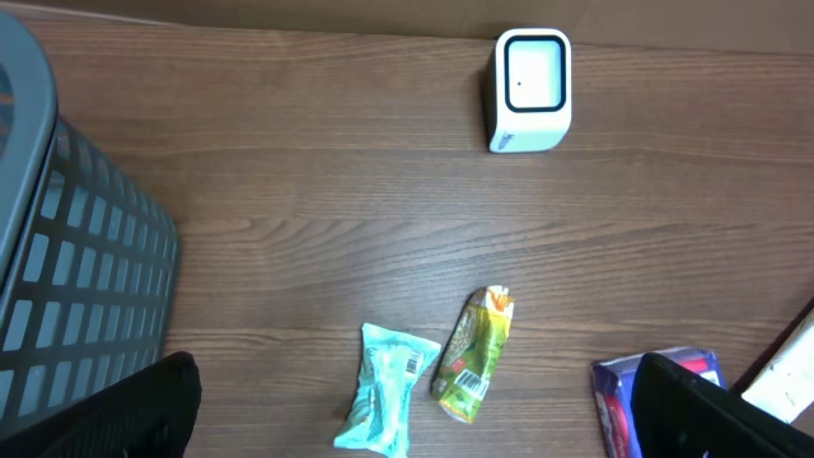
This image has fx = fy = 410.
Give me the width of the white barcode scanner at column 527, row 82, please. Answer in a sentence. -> I'd put it at 100 mm.
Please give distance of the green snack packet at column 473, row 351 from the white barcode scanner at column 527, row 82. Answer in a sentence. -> They're about 303 mm apart.
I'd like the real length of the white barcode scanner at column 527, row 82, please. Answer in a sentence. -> I'd say 140 mm.
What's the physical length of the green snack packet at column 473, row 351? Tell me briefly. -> Roughly 135 mm at its longest.
